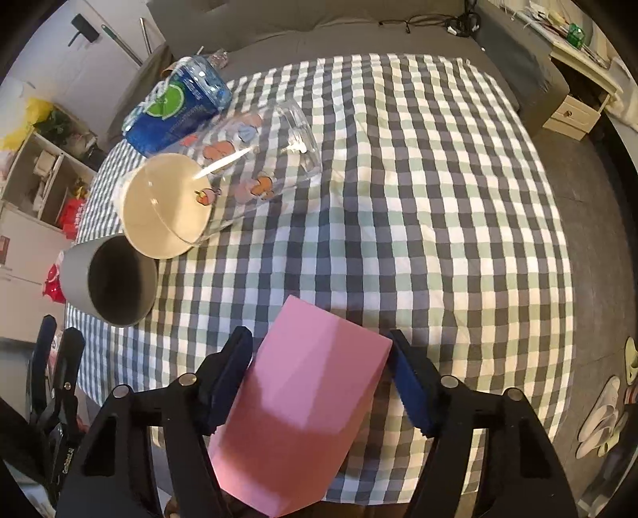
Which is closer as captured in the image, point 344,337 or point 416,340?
point 344,337

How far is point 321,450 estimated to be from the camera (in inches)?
3.07

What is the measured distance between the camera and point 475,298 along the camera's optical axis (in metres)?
0.122

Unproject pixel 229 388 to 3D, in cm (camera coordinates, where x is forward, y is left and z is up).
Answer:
(8.1, 3.4, -4.6)

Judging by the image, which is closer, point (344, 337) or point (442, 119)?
point (344, 337)

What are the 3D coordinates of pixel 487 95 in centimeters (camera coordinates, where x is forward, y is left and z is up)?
(14.8, -16.1, 16.3)

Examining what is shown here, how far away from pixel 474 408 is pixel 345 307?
91 millimetres

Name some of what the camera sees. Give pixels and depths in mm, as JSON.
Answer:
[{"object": "pink angular cup", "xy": [302, 403], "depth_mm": 86}, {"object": "checked table", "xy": [419, 207], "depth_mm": 142}]

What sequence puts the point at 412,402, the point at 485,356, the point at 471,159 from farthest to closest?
the point at 471,159 → the point at 485,356 → the point at 412,402

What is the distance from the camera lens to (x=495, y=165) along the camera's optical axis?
13.5 centimetres

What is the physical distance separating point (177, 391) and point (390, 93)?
240 mm

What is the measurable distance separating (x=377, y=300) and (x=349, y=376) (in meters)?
0.057

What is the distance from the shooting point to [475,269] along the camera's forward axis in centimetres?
12.5

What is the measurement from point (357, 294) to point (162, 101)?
24.2cm

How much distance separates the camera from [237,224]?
169 mm

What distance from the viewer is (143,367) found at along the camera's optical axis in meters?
0.163

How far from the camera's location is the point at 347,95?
6.55 inches

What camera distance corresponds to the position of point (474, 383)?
4.35 inches
